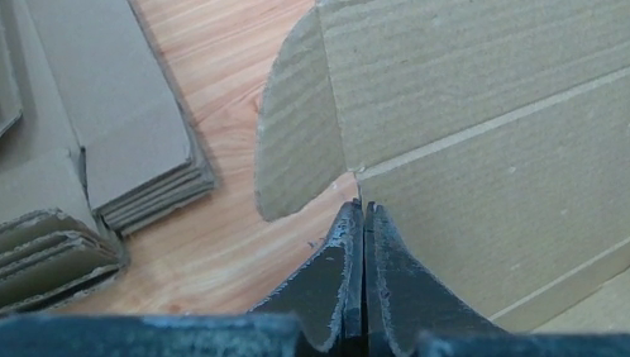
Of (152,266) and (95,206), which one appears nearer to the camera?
(95,206)

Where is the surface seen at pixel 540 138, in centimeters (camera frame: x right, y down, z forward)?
(7.8, -1.4, 18.2)

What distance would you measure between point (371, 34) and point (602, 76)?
0.098 m

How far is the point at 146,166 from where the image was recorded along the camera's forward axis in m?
0.284

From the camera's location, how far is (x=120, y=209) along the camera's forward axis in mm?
284

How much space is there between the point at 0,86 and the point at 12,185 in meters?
0.067

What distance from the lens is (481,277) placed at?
19.9cm

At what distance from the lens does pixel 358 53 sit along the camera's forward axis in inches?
5.50

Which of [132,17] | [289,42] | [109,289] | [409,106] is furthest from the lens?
[132,17]

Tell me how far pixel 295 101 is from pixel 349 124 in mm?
19

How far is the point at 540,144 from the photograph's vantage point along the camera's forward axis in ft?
0.600

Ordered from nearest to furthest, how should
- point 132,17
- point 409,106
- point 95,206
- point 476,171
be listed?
point 409,106, point 476,171, point 95,206, point 132,17

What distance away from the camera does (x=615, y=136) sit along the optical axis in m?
0.199

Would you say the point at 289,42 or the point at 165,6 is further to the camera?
the point at 165,6

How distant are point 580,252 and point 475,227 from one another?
0.228 ft

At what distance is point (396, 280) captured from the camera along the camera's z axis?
0.092m

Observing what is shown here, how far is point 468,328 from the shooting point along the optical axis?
0.072 metres

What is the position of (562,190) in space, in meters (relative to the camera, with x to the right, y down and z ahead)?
(0.094, 0.005, 0.198)

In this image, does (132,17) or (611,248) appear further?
(132,17)

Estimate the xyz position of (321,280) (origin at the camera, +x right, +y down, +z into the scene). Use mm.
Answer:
(1, 17, 93)

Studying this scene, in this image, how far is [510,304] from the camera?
217 millimetres

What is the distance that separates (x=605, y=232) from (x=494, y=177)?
82 mm

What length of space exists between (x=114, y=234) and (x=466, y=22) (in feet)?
0.705
